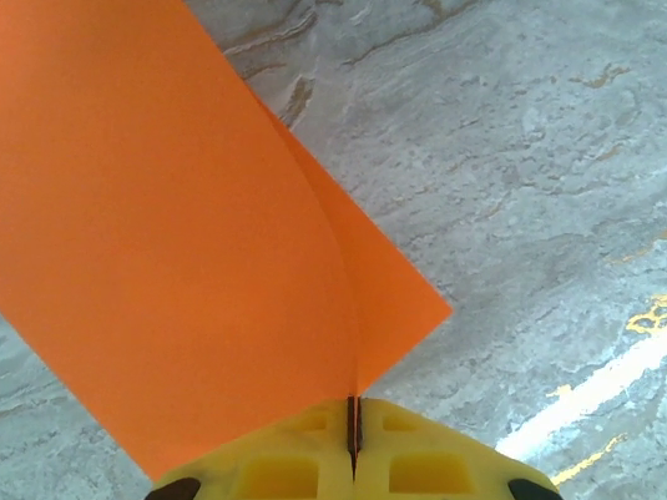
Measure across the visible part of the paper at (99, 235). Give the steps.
Physical span ≈ 10.0 cm
Opposite edges: (5, 316), (256, 101)
Span in pixels = sqrt((256 - 5)^2 + (316 - 101)^2) = 330 px
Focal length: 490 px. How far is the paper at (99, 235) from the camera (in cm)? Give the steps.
Depth = focal length * physical span / span in pixels = 490 * 10.0 / 330 = 14.8 cm
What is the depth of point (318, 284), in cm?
14.1
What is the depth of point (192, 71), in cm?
14.7
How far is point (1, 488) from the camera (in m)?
0.154
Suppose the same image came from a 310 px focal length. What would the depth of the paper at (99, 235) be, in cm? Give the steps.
Depth = focal length * physical span / span in pixels = 310 * 10.0 / 330 = 9.4 cm
